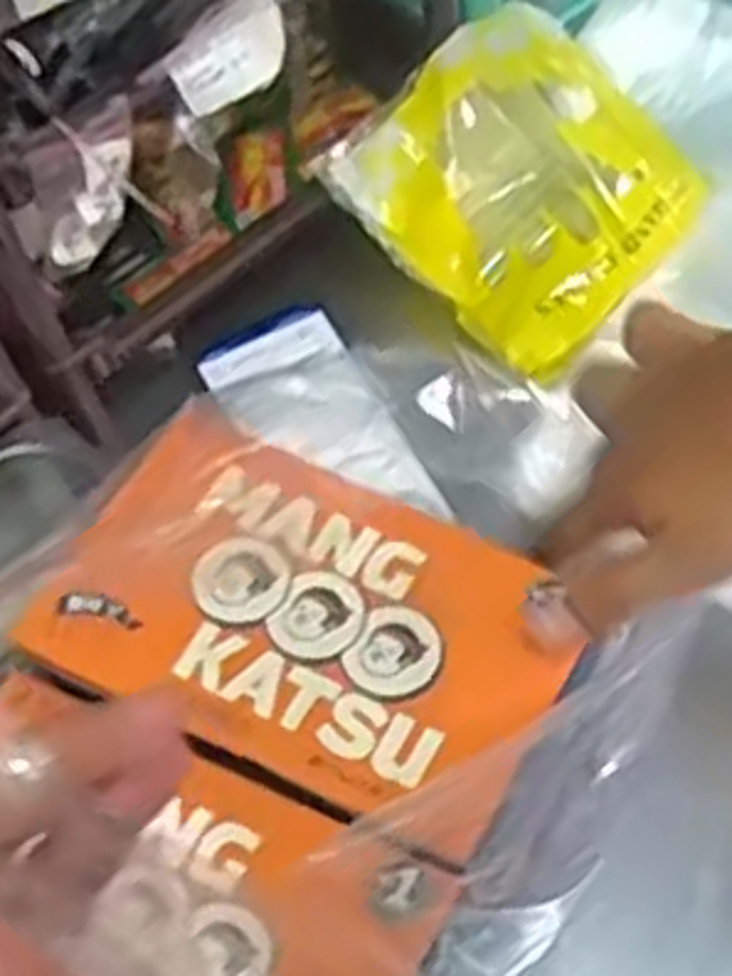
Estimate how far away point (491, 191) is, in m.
0.727
